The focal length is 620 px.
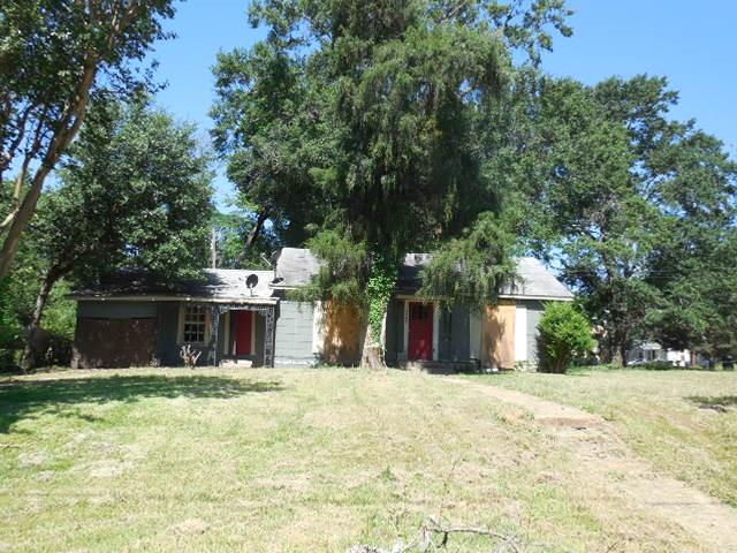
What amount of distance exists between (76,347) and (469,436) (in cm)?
1685

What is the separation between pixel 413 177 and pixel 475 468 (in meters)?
13.0

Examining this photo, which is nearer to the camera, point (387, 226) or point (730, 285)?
point (387, 226)

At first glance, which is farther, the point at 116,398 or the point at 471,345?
the point at 471,345

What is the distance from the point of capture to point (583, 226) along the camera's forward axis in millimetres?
33500

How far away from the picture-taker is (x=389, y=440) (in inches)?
356

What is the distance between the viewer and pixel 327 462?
8.08 m

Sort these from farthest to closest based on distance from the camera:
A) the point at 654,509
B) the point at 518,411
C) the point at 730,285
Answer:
the point at 730,285, the point at 518,411, the point at 654,509

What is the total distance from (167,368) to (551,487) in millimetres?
15587

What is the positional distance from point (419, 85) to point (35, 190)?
11121 millimetres

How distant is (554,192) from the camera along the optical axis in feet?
109

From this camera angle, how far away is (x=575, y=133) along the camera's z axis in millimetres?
34438

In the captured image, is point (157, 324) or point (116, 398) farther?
point (157, 324)

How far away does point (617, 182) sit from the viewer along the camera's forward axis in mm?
32000

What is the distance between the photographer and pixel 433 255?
19.3 metres

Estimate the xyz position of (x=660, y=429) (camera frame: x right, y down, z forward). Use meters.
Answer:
(4.96, 2.59, 10.57)

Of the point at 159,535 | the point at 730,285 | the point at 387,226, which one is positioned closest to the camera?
the point at 159,535

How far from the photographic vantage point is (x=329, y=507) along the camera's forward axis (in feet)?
21.2

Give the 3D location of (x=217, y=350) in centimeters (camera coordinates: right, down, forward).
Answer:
(-532, 261, 2188)

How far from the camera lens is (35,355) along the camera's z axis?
2192 cm

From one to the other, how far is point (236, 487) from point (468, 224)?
14239 millimetres

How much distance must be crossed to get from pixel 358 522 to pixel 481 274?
13.2 m

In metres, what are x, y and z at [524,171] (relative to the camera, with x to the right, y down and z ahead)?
(8.45, -5.71, 33.72)
